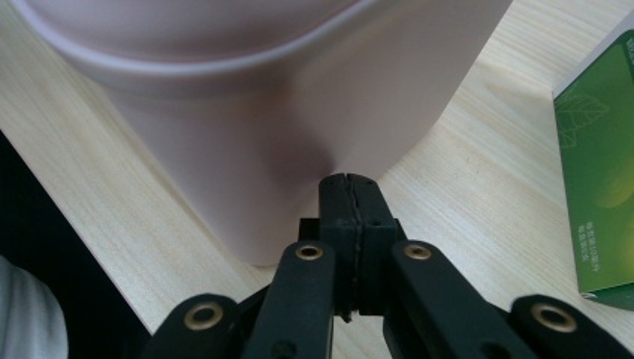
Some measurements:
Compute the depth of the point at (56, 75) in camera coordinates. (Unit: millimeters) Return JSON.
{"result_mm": 203}

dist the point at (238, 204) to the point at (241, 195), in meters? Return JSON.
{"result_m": 0.005}

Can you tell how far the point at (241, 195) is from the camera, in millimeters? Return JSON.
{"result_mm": 84}

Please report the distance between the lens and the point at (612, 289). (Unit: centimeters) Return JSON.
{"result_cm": 14.1}

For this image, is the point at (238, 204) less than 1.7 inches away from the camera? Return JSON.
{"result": false}

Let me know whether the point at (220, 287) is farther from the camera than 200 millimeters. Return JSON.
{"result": false}

